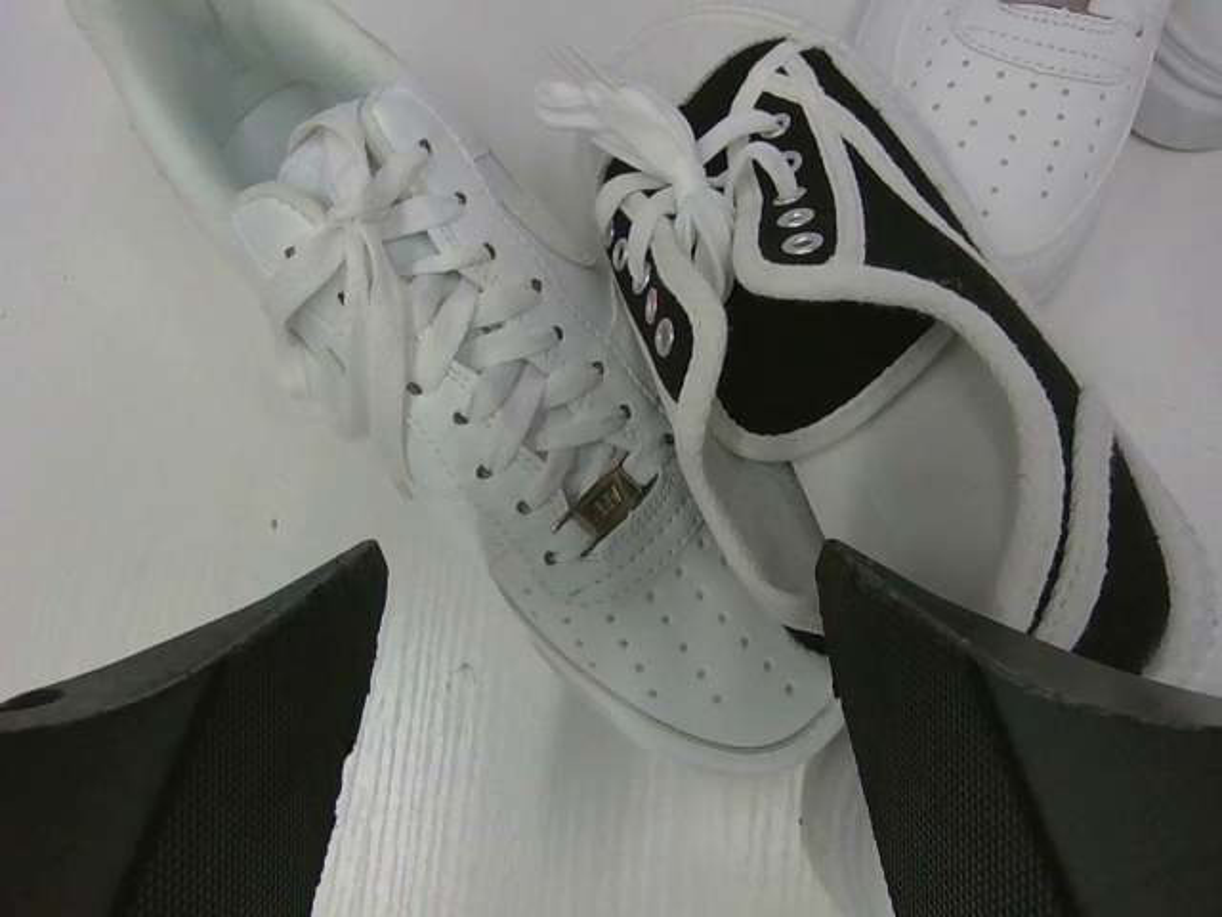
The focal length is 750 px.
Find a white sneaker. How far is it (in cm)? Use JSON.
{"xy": [443, 319], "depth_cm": 17.0}
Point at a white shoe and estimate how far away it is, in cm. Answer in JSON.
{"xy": [1180, 104], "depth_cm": 26.2}
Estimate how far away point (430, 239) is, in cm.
17.0
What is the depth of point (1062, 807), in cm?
6.9
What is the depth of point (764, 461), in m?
0.185
